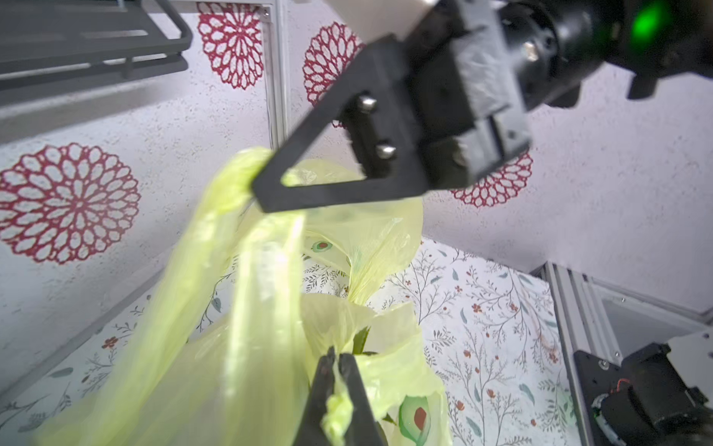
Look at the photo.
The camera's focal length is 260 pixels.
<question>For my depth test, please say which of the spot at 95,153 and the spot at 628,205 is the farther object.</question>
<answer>the spot at 628,205</answer>
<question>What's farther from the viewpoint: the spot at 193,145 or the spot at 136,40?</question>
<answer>the spot at 193,145</answer>
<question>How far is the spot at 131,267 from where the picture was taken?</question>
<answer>approx. 44.0 centimeters</answer>
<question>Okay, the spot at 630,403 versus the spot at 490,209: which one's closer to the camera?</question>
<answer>the spot at 630,403</answer>
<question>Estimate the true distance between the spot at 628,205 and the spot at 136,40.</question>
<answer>approx. 83.3 centimeters</answer>
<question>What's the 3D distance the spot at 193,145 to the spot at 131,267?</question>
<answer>approx. 23.9 centimeters</answer>
